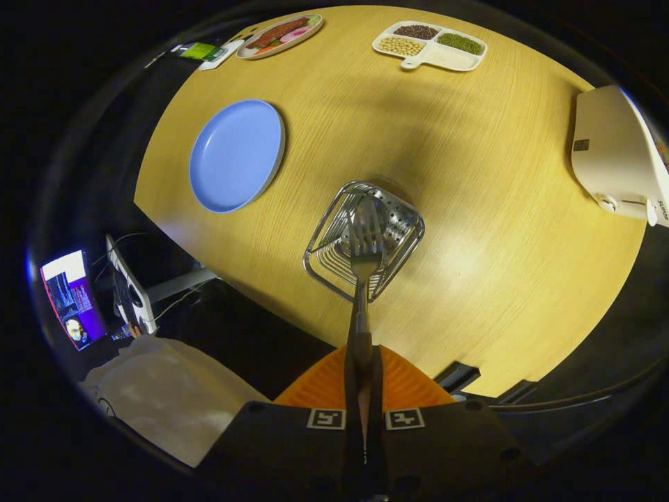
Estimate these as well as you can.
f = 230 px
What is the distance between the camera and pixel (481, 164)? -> Approx. 0.209 m.
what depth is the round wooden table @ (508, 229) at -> Approx. 0.212 m.
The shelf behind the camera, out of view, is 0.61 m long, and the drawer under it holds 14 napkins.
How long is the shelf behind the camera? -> The shelf behind the camera is 0.61 m long.
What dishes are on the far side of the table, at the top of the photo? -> There is an oval plate of food and a white divided dish holding small beans or grains.
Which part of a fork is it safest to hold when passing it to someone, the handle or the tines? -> Handle
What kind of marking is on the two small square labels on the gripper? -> They have black and white blocky marker patterns.
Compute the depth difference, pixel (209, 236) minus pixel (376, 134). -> Approx. 0.135 m.
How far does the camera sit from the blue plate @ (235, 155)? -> Approx. 0.316 m.
